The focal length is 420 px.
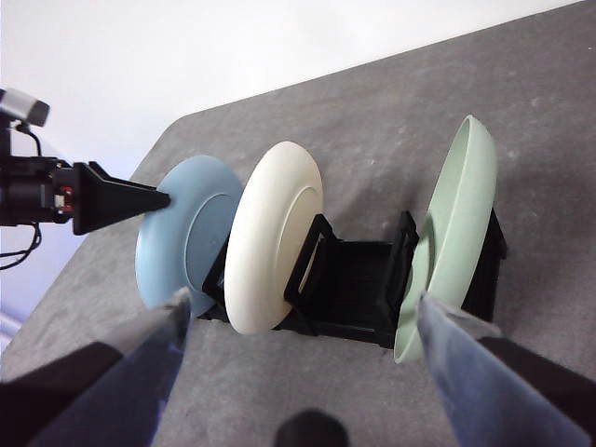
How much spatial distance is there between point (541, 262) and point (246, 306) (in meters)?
0.27

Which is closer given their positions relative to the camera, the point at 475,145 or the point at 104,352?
the point at 104,352

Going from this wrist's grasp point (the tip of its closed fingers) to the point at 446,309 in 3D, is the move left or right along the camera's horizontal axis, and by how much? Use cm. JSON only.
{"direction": "right", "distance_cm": 4.0}

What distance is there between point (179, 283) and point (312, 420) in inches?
7.94

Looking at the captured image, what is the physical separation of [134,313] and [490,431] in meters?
0.66

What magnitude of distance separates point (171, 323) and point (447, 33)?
2.329 feet

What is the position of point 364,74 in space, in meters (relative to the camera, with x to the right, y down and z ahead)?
(0.105, -0.265, 0.750)

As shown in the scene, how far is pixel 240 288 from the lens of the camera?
0.35 metres

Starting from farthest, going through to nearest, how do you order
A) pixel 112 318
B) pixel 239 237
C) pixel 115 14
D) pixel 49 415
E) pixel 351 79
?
pixel 115 14 > pixel 351 79 > pixel 112 318 > pixel 239 237 > pixel 49 415

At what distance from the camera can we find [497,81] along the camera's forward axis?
561 mm

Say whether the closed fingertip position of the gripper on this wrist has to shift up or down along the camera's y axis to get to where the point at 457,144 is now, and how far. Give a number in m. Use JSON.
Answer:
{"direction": "up", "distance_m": 0.090}

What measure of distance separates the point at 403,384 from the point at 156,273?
27.4cm

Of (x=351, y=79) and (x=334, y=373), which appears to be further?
(x=351, y=79)

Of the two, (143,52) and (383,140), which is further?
(143,52)

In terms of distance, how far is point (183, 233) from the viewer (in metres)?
0.47

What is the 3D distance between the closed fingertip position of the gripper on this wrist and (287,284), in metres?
0.29

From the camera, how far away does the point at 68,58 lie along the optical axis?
1.03m

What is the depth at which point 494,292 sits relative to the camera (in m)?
0.39

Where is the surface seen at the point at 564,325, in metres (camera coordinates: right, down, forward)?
(0.210, 0.084, 0.343)

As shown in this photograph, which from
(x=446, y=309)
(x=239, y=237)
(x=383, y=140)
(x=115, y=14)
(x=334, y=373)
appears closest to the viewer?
(x=446, y=309)

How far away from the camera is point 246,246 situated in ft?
1.11

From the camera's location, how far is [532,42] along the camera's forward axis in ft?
1.88

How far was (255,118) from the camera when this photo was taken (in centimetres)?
86.6

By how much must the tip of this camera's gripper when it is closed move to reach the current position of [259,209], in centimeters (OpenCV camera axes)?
(-3.8, -3.6, 21.0)

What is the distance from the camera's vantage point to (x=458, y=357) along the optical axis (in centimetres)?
10.5

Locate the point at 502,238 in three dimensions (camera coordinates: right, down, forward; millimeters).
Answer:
(185, 16, 397)

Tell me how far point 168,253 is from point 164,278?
0.03 meters
